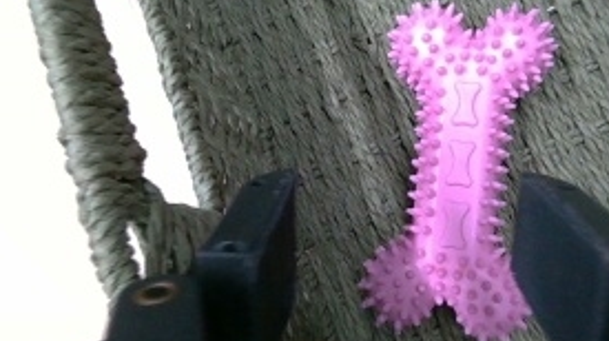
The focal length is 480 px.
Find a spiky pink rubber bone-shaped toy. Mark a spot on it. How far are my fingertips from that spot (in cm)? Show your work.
Where the fingertips would meet: pixel (396, 198), depth ≈ 11.2 cm
Spiky pink rubber bone-shaped toy: pixel (468, 69), depth ≈ 16.5 cm
Forward = object depth − fingertip depth = 16.5 − 11.2 = 5.3 cm
Right of the fingertips ≈ 2.9 cm
Down from the fingertips ≈ -4.1 cm
Straight-line distance = √(forward² + right² + down²) = √(5.3² + 2.9² + (-4.1)²) = 7.3 cm
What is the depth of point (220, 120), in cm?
16.0
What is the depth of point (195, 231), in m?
0.089
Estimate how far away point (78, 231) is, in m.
0.224
